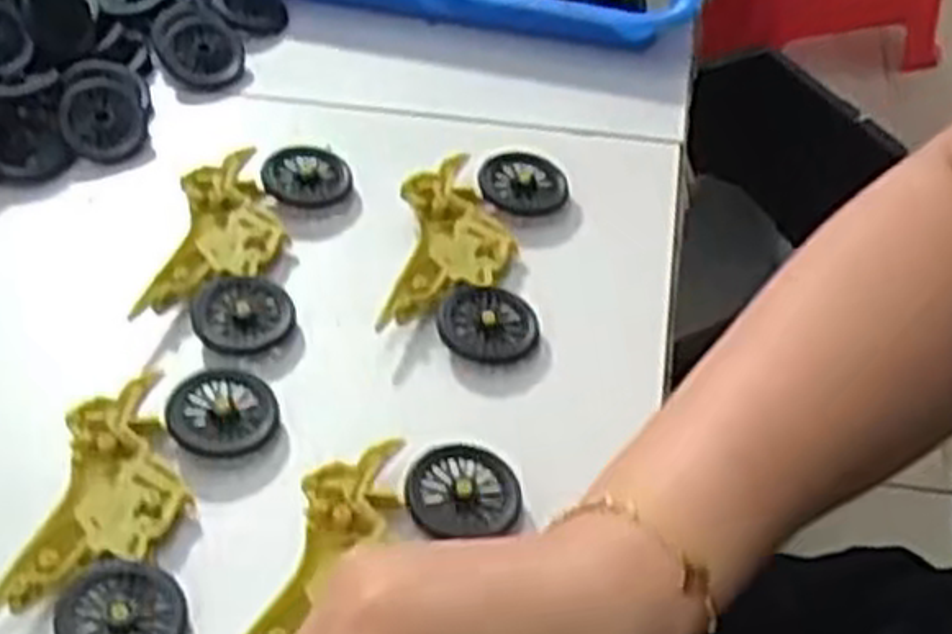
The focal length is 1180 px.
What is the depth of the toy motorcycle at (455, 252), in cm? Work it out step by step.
Opposite edges: (467, 156), (378, 328)
Real size ~ 7.9 cm
Size in the image = sqrt((467 - 378)**2 + (328 - 156)**2) = 194 px
Depth = focal length * real size / size in the image = 1180 * 7.9 / 194 = 48.1 cm
